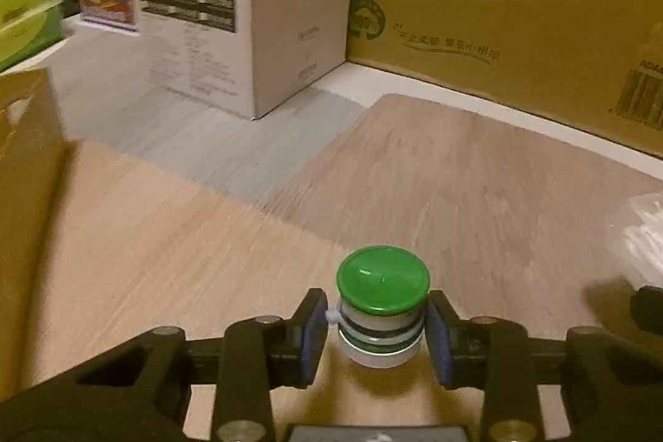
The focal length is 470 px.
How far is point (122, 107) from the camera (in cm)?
32.3
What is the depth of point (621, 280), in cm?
24.0
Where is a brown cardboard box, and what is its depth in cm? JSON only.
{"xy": [5, 119], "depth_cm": 24.1}
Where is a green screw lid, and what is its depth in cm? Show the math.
Location: (381, 280)
Edge pixels: (337, 280), (429, 280)
Size in the image = 429 - 337 = 92 px
Real size ≈ 2.9 cm
Distance = focal length * real size / size in the image = 470 * 2.9 / 92 = 14.8 cm
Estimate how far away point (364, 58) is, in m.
0.413
